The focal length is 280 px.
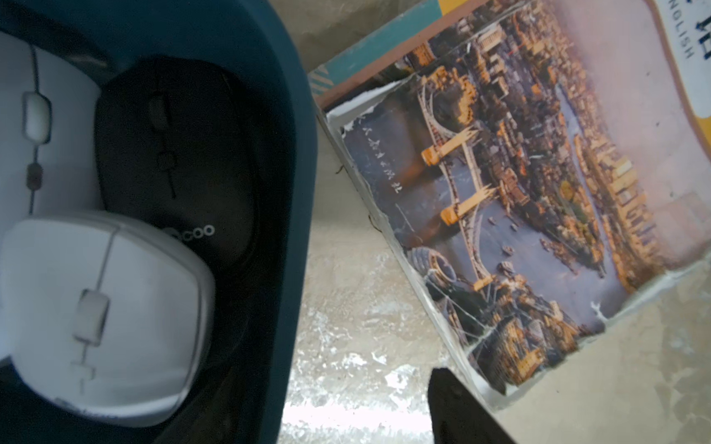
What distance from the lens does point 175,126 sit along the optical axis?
4.05 inches

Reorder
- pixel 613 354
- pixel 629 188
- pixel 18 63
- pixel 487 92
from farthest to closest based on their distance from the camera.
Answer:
pixel 613 354 → pixel 629 188 → pixel 487 92 → pixel 18 63

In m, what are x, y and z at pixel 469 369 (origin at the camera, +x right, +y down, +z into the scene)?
(0.057, 0.070, 0.145)

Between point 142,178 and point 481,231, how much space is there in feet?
0.491

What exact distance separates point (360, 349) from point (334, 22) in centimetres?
15.2

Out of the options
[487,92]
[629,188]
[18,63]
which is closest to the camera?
[18,63]

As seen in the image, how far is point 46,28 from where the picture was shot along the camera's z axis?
9.1 centimetres

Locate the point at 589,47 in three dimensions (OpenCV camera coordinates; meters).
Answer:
(0.113, -0.079, 0.143)

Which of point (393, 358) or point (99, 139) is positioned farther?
point (393, 358)

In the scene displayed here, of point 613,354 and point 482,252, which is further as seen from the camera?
point 613,354

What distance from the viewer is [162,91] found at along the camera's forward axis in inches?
4.01

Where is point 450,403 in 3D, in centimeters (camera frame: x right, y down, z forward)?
(2.7, 4.9, 8.2)

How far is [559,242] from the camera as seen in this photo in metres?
0.149

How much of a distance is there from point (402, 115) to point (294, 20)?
64mm

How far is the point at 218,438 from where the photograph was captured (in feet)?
0.245

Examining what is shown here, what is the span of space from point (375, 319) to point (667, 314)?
192 mm

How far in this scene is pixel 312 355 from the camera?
14.3 cm

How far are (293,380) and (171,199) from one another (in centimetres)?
10.1

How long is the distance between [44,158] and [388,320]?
15.3cm

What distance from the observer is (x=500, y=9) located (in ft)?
0.432

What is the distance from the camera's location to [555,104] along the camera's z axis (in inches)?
5.57

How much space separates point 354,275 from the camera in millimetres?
144

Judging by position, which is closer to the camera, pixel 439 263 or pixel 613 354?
pixel 439 263
